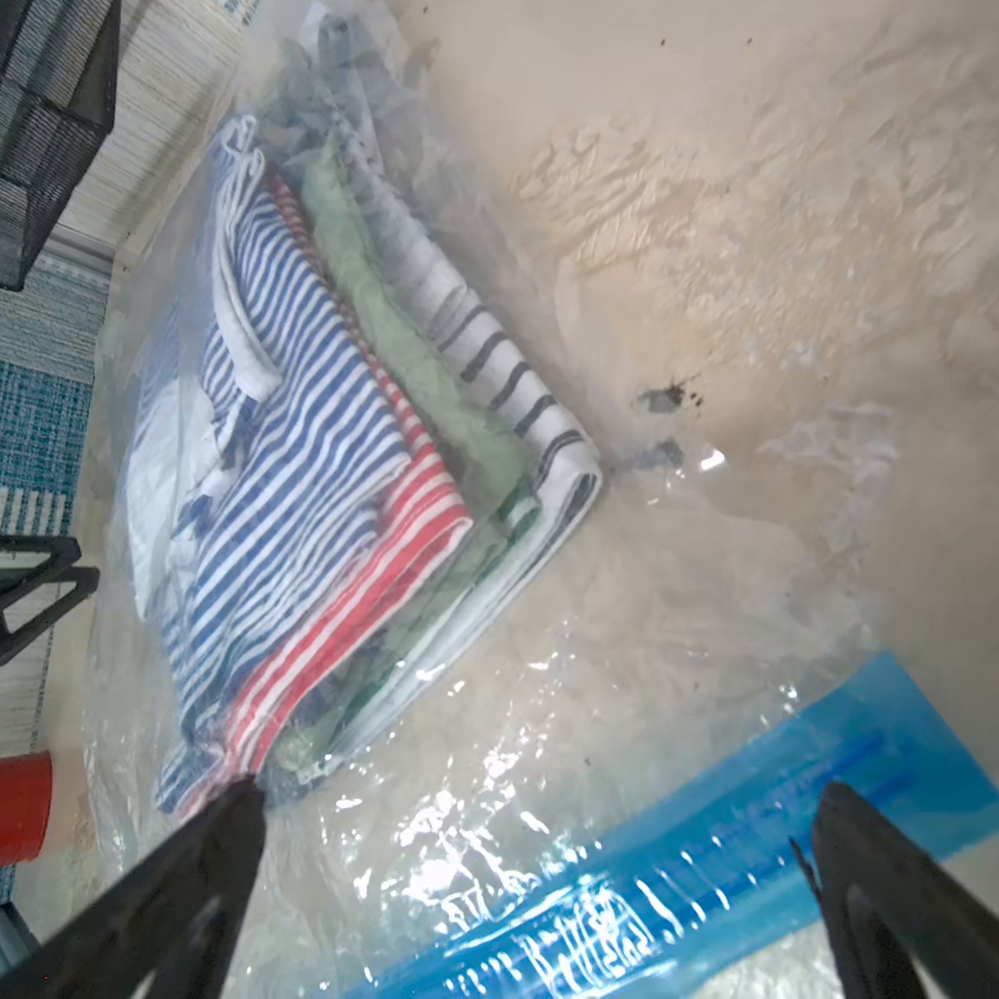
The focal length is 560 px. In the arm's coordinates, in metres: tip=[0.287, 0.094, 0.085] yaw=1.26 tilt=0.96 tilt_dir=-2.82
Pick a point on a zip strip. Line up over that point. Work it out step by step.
Zip strip: at (719, 856)
Spot straight below the gripper: (708, 762)
Gap right in the image ≈ 0.006 m
Gap up in the image ≈ -0.017 m
Image right, in the arm's axes = (cos(yaw), sin(yaw)) = (cos(1.26), sin(1.26)) = (0.306, 0.952)
Image up, in the arm's axes = (-sin(yaw), cos(yaw)) = (-0.952, 0.306)
Move = gap right · image right + gap up · image up = 0.006 · (0.306, 0.952) + (-0.017) · (-0.952, 0.306) = (0.018, 0.001) m
Goal = tip + move = (0.287, 0.094) + (0.018, 0.001) = (0.305, 0.095) m
Distance to move = √(0.018² + 0.001²) = 0.018 m
Lined up to begin with (within 0.02 m)? 0.018 < 0.02, so yes
